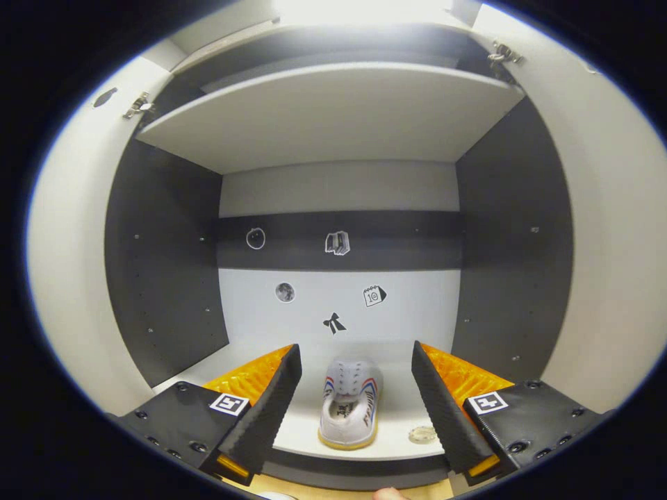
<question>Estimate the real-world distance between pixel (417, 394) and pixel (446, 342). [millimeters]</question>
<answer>Approx. 151 millimeters</answer>
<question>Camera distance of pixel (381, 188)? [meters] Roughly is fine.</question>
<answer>Approx. 0.36 meters</answer>
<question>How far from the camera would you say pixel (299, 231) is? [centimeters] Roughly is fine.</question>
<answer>Approx. 39 centimeters</answer>
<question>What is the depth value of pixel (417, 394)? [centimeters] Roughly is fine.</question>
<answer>Approx. 25 centimeters</answer>
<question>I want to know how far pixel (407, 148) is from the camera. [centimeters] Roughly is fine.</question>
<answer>Approx. 31 centimeters</answer>
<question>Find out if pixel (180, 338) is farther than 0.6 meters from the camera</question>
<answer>No</answer>
